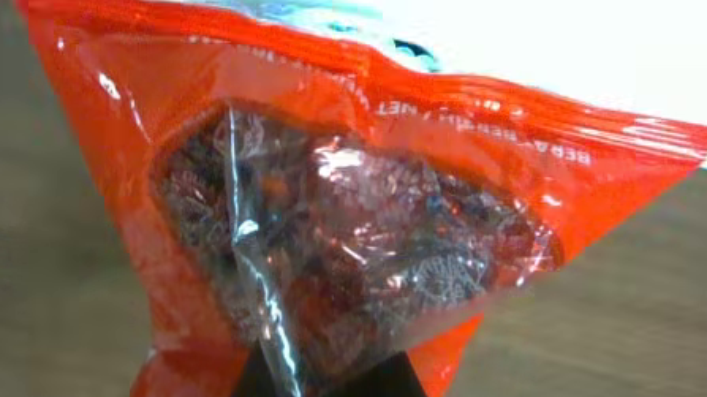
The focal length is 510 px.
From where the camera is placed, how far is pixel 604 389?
28.6 centimetres

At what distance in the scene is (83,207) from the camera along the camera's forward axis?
0.269 meters

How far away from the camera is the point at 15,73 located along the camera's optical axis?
289 millimetres

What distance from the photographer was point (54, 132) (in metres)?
0.281

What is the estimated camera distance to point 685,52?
26.9 cm

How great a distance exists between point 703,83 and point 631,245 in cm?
10.1

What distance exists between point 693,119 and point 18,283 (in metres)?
0.388

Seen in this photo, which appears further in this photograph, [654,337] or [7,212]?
[654,337]

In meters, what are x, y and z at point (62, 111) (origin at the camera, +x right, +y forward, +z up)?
(-0.169, 0.287, 0.050)

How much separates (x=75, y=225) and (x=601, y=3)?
0.952 ft

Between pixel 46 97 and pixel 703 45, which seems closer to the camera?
pixel 703 45

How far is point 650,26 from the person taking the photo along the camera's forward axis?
0.258 metres

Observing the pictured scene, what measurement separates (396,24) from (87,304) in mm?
221

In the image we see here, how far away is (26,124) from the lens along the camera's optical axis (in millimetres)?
280

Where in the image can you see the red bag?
(348, 193)

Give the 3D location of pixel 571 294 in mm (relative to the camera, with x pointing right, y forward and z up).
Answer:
(125, 302, -55)

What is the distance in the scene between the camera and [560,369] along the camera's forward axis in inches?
11.22

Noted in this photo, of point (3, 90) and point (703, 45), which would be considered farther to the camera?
point (3, 90)
